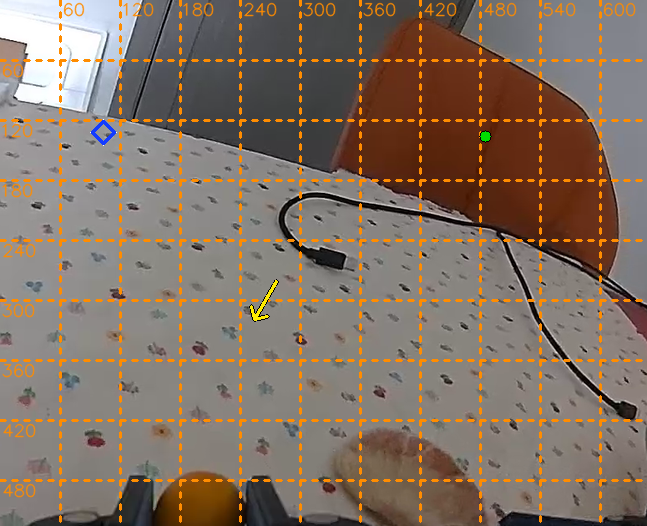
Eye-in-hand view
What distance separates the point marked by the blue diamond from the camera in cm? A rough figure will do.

41cm.

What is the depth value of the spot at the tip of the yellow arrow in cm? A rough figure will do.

29cm.

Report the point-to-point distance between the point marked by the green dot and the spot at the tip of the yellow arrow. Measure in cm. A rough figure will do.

62cm.

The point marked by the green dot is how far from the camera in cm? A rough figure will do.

82cm.

